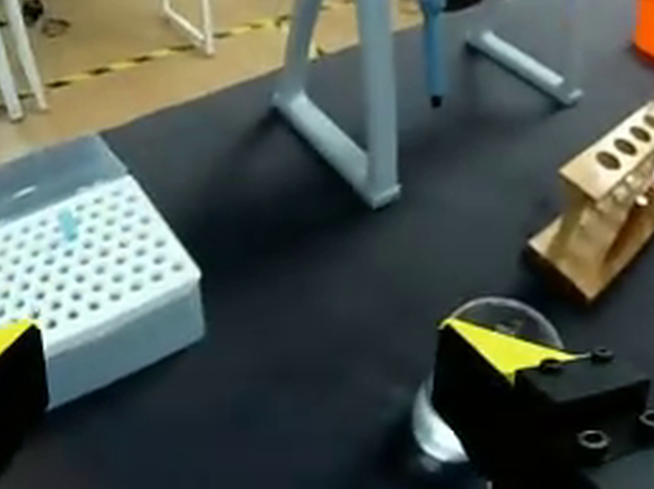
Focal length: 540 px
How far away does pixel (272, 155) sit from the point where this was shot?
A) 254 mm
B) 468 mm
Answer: B
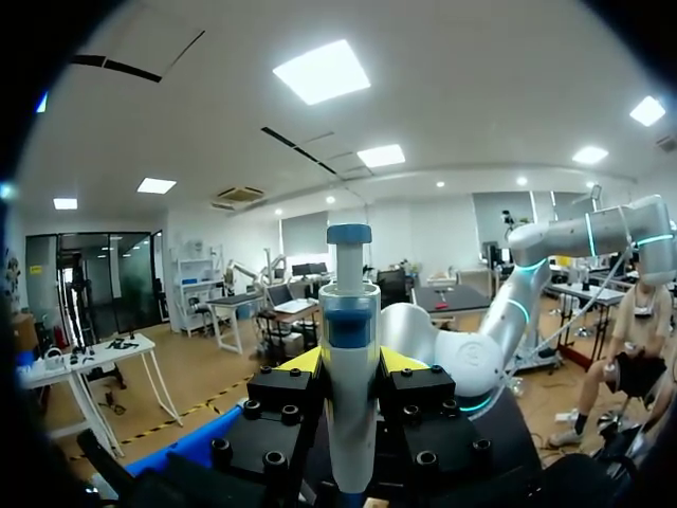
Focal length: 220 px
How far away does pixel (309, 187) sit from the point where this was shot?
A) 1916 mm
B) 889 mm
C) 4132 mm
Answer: C
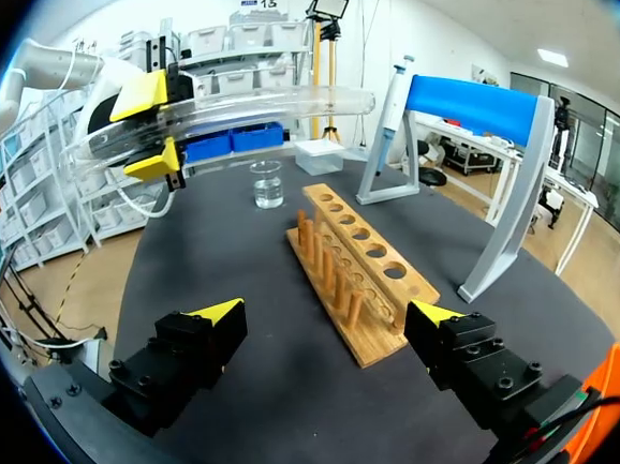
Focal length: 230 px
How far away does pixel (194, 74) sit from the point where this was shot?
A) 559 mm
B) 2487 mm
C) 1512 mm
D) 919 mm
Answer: C
